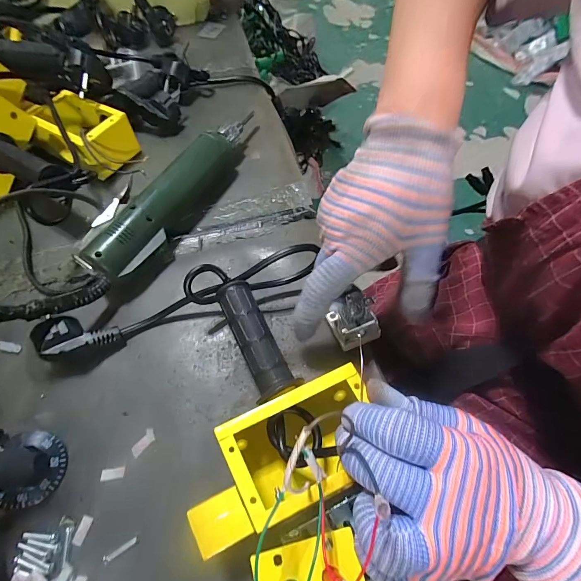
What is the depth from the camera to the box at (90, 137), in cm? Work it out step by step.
Opposite edges: (31, 104), (135, 159)
Real span parallel to the image plane ~ 13.0 cm
Span in pixels = sqrt((135 - 31)**2 + (159 - 104)**2) = 118 px
Focal length ~ 320 px
Depth = focal length * real span / span in pixels = 320 * 13.0 / 118 = 35.3 cm
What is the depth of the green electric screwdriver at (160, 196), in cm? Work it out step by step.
Opposite edges: (82, 267), (252, 116)
Real span parallel to the image plane ~ 22.5 cm
Span in pixels = sqrt((252 - 82)**2 + (267 - 116)**2) = 227 px
Depth = focal length * real span / span in pixels = 320 * 22.5 / 227 = 31.7 cm
